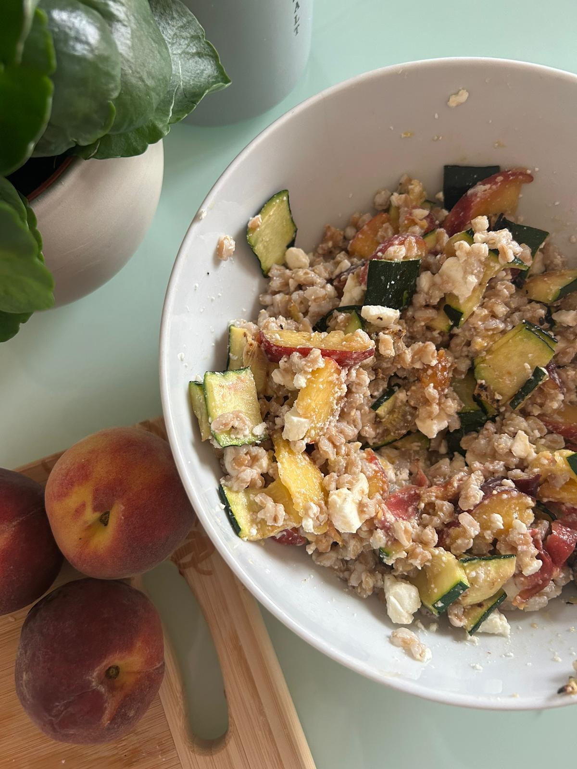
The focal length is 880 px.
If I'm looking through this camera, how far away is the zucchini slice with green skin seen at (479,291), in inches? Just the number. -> 15
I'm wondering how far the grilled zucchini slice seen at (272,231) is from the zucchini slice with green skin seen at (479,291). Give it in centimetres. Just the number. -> 9
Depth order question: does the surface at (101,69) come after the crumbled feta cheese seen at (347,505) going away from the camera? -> No
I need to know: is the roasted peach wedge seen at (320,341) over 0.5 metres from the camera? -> No
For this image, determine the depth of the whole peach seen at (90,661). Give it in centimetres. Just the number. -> 38
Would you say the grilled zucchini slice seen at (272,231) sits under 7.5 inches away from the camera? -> No
